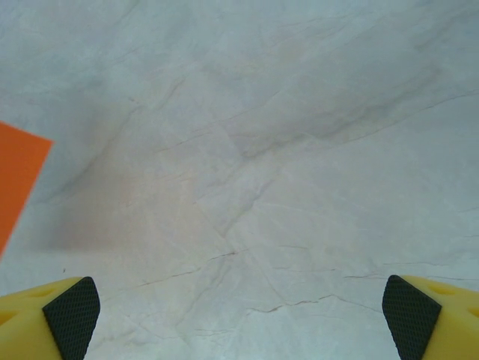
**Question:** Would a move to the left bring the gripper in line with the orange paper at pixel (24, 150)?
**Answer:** yes

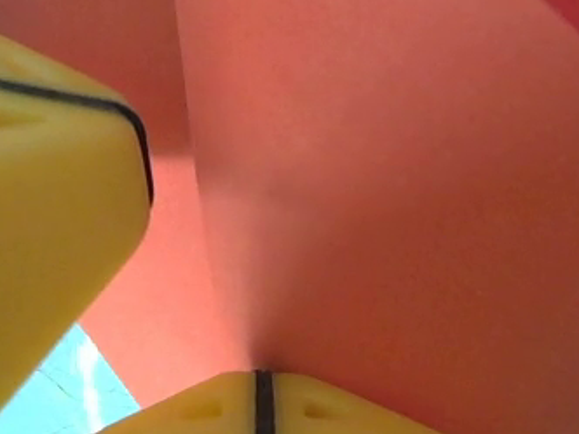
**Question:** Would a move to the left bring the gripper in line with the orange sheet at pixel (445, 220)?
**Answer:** no

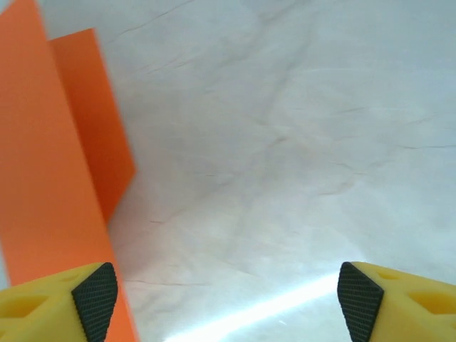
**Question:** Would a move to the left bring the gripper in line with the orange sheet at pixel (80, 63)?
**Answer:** yes

